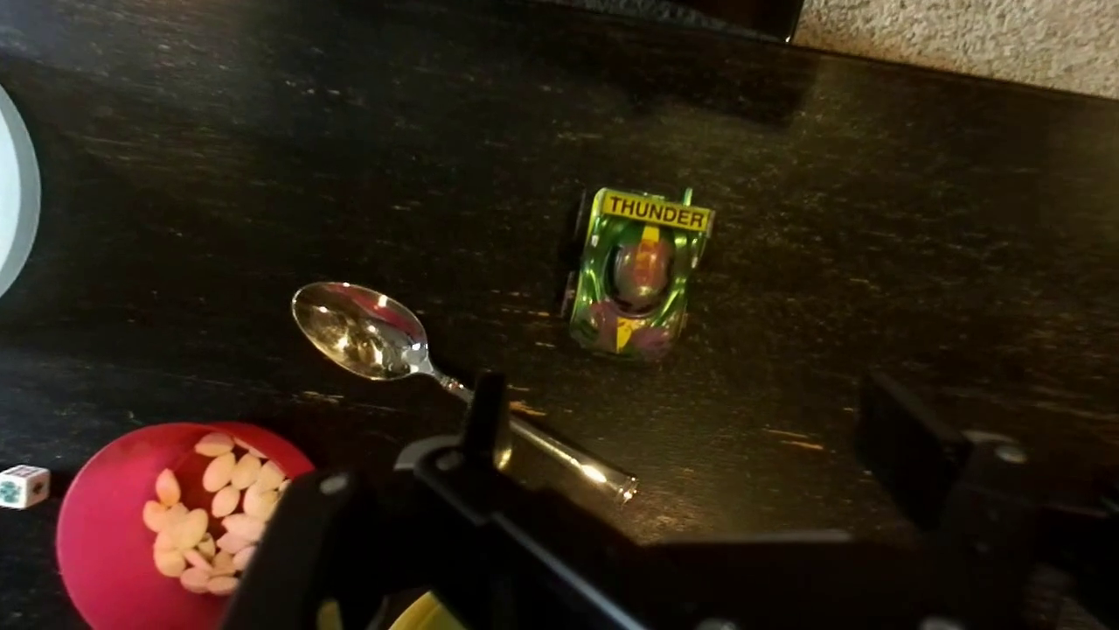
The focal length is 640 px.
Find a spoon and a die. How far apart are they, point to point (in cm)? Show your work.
Spoon: at (358, 332), depth ~ 31.3 cm
Die: at (24, 486), depth ~ 32.3 cm
Offset across the image ~ 18.8 cm
Depth offset = 32.3 - 31.3 = 1.0 cm
Total distance = sqrt(offset across the image**2 + depth offset**2) = sqrt(18.8**2 + 1.0**2) = 18.8 cm
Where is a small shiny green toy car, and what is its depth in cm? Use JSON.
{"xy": [636, 270], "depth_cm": 28.2}
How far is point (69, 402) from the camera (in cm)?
33.8
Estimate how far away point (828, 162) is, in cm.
32.0
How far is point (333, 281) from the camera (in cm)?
33.0
